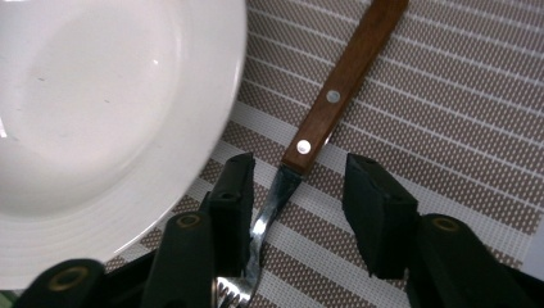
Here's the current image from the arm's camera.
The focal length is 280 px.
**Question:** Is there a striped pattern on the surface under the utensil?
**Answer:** Yes, the surface has a striped pattern.

**Question:** Distance between the spot at <543, 163> and the spot at <276, 25> please
Measure in centimetres.
**Answer:** 14.2cm

**Question:** Estimate the camera's range to the spot at <276, 25>. Measure in centimetres.
**Answer:** 15.5cm

**Question:** How much is the distance from the handle seen at <347, 73> to the spot at <344, 82>? Measure in centimetres.
**Answer:** 0.5cm

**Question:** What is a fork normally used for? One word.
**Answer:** Eating

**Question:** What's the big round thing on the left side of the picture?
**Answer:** It's a white plate.

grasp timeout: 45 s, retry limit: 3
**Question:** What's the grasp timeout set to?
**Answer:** The grasp timeout is 45 s.

